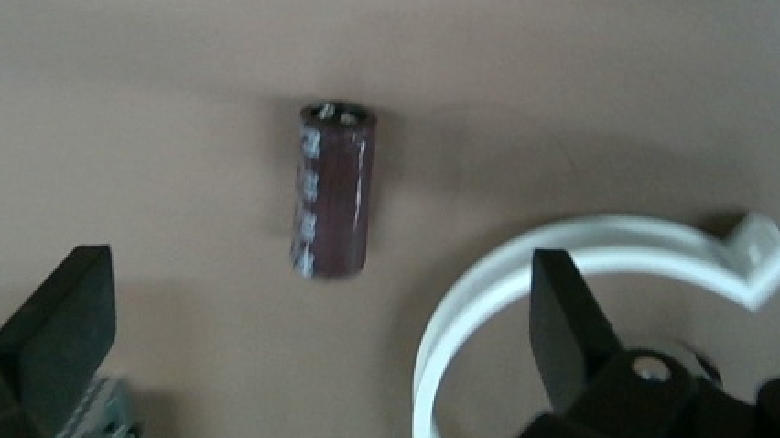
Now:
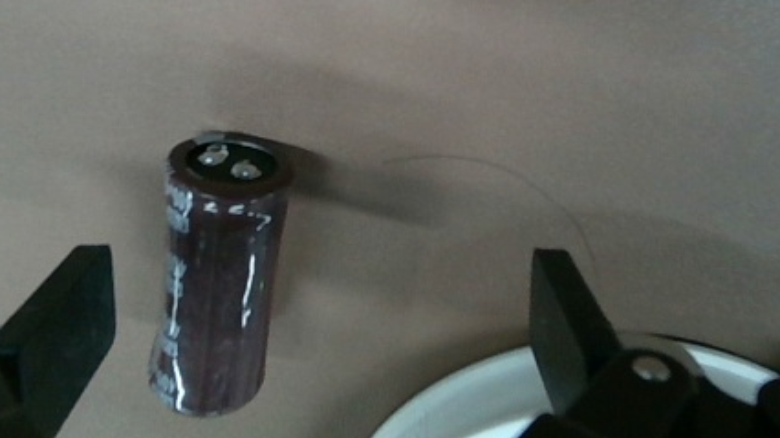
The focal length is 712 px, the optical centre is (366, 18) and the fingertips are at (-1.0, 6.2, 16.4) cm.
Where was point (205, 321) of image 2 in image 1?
[330, 217]
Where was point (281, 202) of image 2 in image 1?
[371, 138]
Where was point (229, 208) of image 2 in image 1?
[343, 139]
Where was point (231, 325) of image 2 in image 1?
[347, 218]
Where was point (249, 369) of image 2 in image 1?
[357, 249]
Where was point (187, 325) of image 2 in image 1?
[319, 220]
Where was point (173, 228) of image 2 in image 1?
[307, 156]
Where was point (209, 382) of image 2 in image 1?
[334, 257]
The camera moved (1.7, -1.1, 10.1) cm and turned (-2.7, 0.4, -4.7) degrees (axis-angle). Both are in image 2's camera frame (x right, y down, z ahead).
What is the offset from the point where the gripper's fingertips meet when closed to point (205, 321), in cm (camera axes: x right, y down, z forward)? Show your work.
In image 1: (330, 217)
Lens distortion: small
With the camera's turn undone = (330, 217) rotated by (2.7, -0.4, 4.7) degrees = (311, 178)
Shift in y = 178 - 321 = -143 px
Pixels from centre = 178 - 18 = 160 px
Depth = (focal length × move down - pixels from centre × move ahead) / shift = (712 × (-1.1) - 160 × 10.1) / (-143) = (-783.2 - 1616) / (-143) = -2399.2 / (-143) = 16.8 cm
Right of the camera = (x - centre x) × depth / focal length = (205 - 366) × 16.8 / 712 = -3.8 cm
Down from the camera = (y - centre y) × depth / focal length = (321 - 18) × 16.8 / 712 = 7.1 cm
Offset = (right, down, depth) - fingertips = (-3.8, 7.1, 16.8) - (-1.0, 6.2, 16.4) = (-2.8, 0.9, 0.4) cm
Between the fingers? maybe
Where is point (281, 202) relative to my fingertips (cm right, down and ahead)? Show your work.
In image 1: (371, 138)
Lens distortion: small
With the camera's turn undone = (371, 138) rotated by (2.7, -0.4, 4.7) degrees = (358, 104)
Shift in y = 104 - 202 = -98 px
Pixels from centre = 104 - 18 = 86 px
Depth = (focal length × move down - pixels from centre × move ahead) / shift = (712 × (-1.1) - 86 × 10.1) / (-98) = (-783.2 - 868.6) / (-98) = -1651.8 / (-98) = 16.9 cm
Right of the camera = (x - centre x) × depth / focal length = (281 - 366) × 16.9 / 712 = -2.0 cm
Down from the camera = (y - centre y) × depth / focal length = (202 - 18) × 16.9 / 712 = 4.4 cm
Offset = (right, down, depth) - fingertips = (-2.0, 4.4, 16.9) - (-1.0, 6.2, 16.4) = (-1.0, -1.8, 0.5) cm
Between the fingers? no
